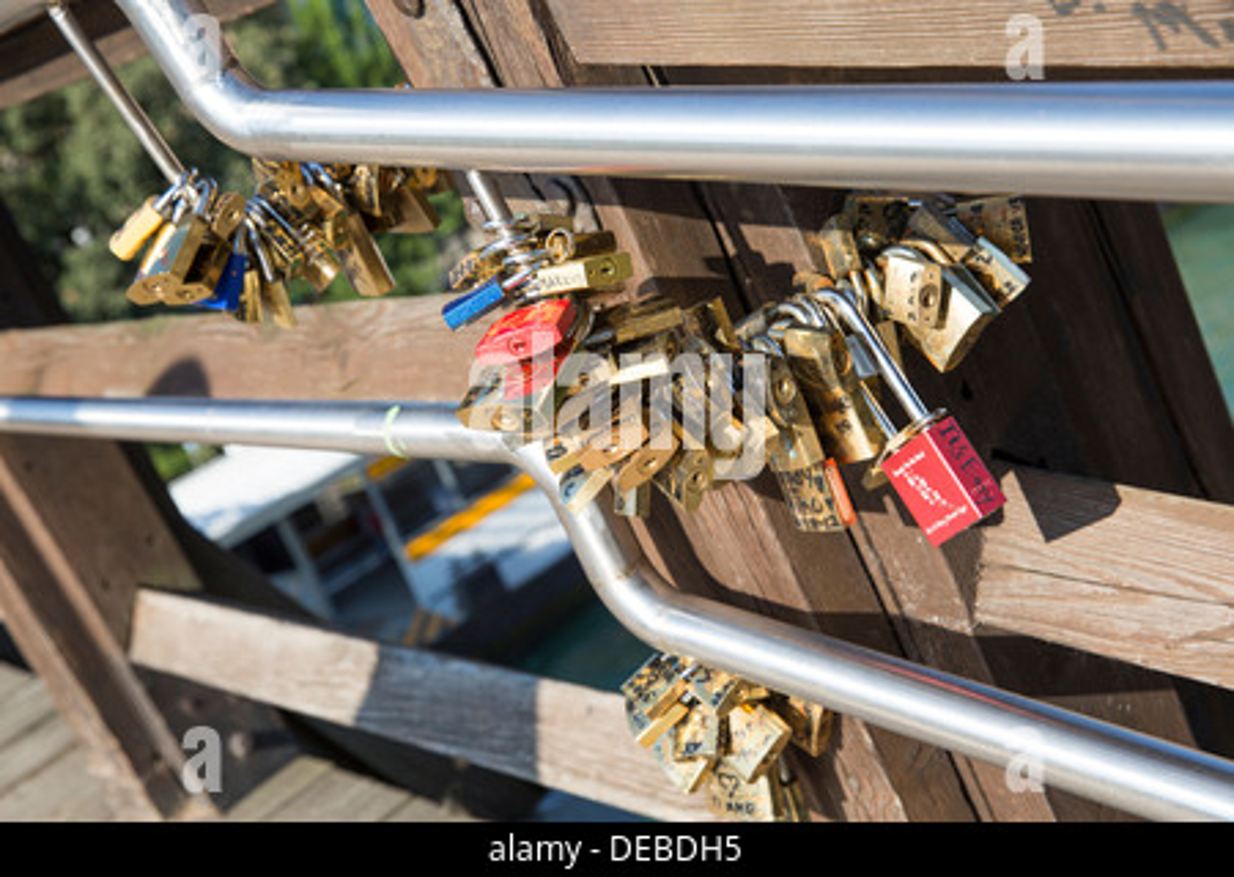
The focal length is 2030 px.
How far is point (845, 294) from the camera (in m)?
0.957
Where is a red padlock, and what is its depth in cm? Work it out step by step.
Pixel: (917, 445)
Edge pixels: (818, 275), (966, 527)
Size in pixels = √((966 - 818)² + (527 - 275)²) = 292 px
Real size ≈ 13.2 cm
Distance = focal length · real size / size in pixels = 2030 · 13.2 / 292 = 91.8 cm
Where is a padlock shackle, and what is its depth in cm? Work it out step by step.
Pixel: (873, 346)
Edge pixels: (821, 283), (925, 417)
Size in pixels = √((925 - 821)² + (417 - 283)²) = 170 px
Real size ≈ 8.0 cm
Distance = focal length · real size / size in pixels = 2030 · 8.0 / 170 = 95.5 cm
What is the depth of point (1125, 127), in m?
0.664
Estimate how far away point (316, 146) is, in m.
0.875
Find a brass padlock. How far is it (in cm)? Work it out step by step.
Pixel: (832, 393)
Edge pixels: (802, 327), (862, 461)
Size in pixels = √((862 - 802)² + (461 - 327)²) = 147 px
Real size ≈ 6.9 cm
Distance = focal length · real size / size in pixels = 2030 · 6.9 / 147 = 95.3 cm
